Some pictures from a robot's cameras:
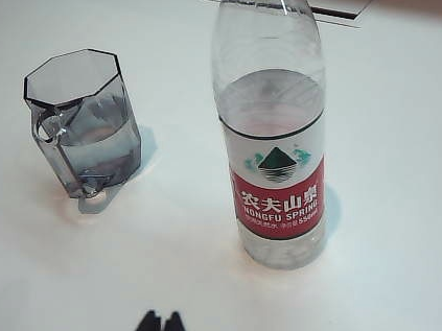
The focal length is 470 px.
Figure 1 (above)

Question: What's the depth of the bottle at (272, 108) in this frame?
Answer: About 24.0 cm.

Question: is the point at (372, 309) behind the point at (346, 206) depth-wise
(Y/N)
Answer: N.

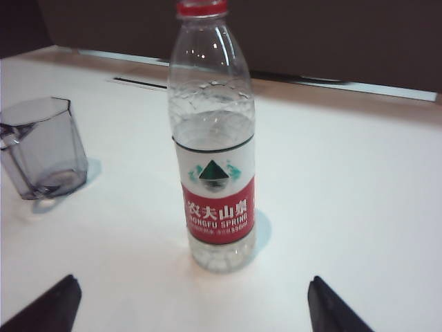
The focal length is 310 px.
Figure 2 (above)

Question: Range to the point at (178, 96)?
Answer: About 20.5 cm.

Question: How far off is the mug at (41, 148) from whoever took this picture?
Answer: About 34.3 cm.

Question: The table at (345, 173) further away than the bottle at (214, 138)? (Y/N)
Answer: Y.

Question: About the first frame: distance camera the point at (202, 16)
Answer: About 65.6 cm.

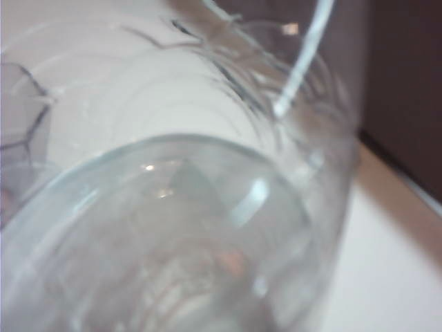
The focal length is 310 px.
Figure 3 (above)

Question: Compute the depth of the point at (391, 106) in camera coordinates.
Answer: About 44.7 cm.

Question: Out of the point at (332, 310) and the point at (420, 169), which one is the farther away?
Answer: The point at (420, 169).

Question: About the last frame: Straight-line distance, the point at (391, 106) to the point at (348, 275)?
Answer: About 26.3 cm.

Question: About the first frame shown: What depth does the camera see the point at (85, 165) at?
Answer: About 39.5 cm.

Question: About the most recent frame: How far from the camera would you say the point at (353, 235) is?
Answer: About 35.1 cm.

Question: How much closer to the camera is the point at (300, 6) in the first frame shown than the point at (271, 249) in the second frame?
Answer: 8.1 cm.

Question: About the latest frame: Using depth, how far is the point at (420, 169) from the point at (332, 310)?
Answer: About 27.8 cm.

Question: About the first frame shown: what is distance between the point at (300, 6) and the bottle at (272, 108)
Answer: About 5.0 cm.

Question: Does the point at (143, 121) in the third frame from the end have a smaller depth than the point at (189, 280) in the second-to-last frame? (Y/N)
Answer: N.

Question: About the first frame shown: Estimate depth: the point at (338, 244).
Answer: About 35.7 cm.

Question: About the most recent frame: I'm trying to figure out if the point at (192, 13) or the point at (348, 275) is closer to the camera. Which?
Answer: The point at (348, 275).

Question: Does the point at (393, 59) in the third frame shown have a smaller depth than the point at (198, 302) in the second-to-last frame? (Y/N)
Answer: N.

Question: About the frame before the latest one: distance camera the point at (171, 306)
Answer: About 25.9 cm.

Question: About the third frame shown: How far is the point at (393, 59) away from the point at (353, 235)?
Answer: About 24.8 cm.

